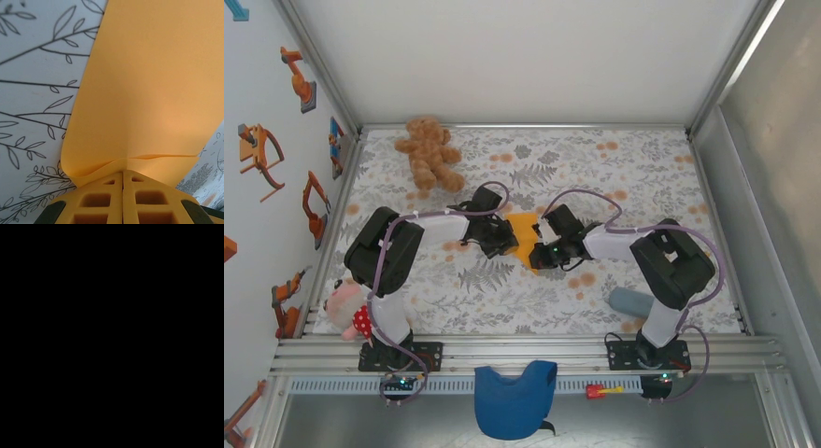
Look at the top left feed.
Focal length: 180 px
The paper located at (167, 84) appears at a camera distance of 78 mm.
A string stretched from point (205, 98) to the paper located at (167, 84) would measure 38 mm.
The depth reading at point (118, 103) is 68 mm.
